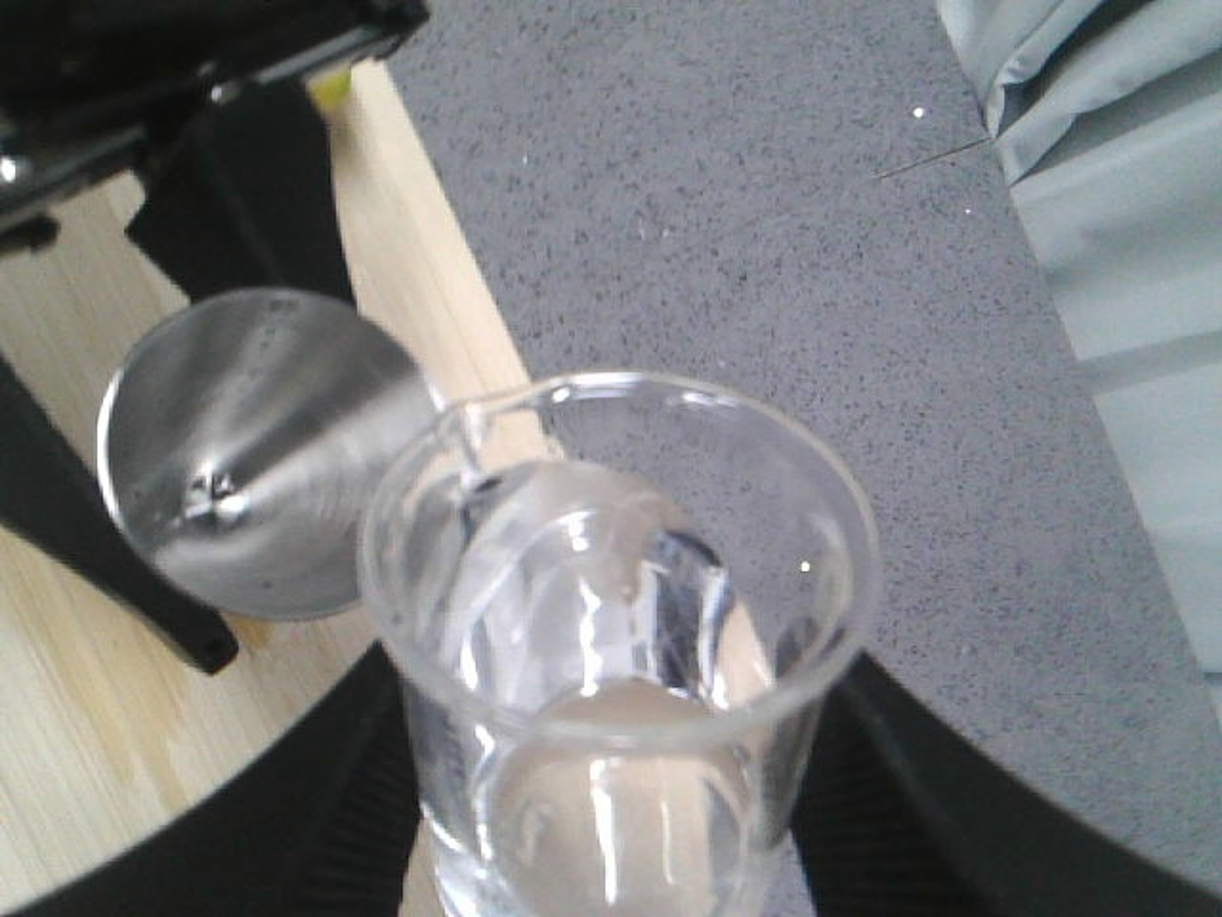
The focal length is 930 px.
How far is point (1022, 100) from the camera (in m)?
0.48
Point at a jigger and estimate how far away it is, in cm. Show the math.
Position in the image: (256, 419)
Opposite edges: (189, 590), (318, 296)
Apparent size = √((318 - 189)² + (590 - 296)²) = 321 px
Physical size ≈ 4.3 cm
Distance from the camera = focal length × physical size / apparent size = 930 × 4.3 / 321 = 12.5 cm
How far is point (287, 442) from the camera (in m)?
0.14
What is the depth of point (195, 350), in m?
0.12
